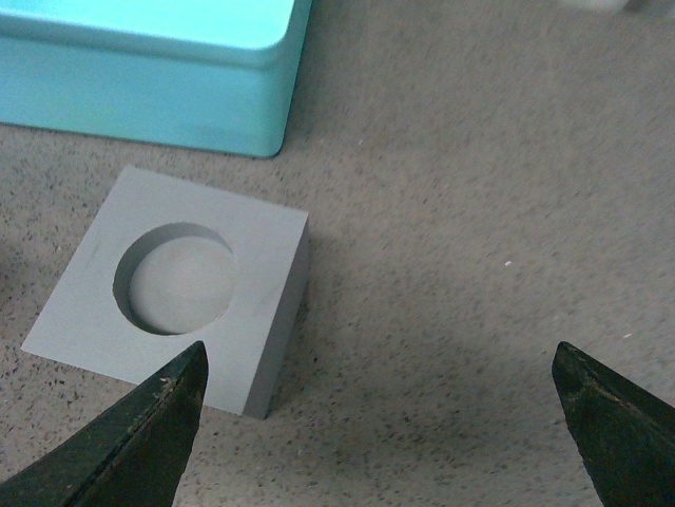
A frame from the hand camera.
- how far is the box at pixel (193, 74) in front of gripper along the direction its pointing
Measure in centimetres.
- 16.4 centimetres
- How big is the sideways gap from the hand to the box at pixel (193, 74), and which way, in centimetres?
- Left: 8.5 centimetres
